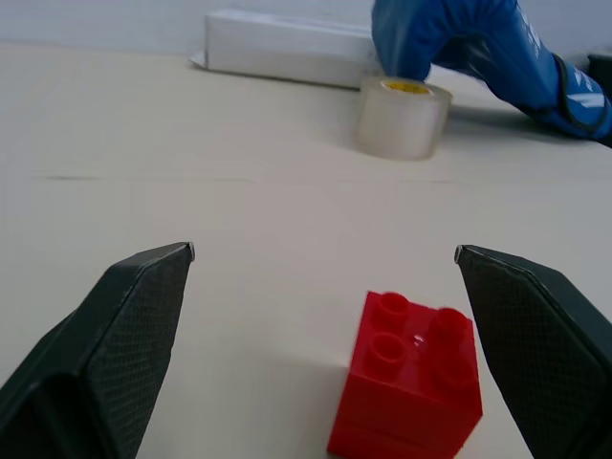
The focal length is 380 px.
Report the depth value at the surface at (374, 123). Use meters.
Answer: 0.331
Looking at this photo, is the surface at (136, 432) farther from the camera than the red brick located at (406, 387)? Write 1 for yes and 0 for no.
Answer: 0
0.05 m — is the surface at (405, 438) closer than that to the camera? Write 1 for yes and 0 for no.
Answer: 0
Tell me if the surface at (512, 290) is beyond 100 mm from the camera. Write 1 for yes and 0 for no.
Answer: 0
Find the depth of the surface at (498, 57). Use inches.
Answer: 14.3
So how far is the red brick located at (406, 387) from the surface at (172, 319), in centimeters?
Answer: 5.8
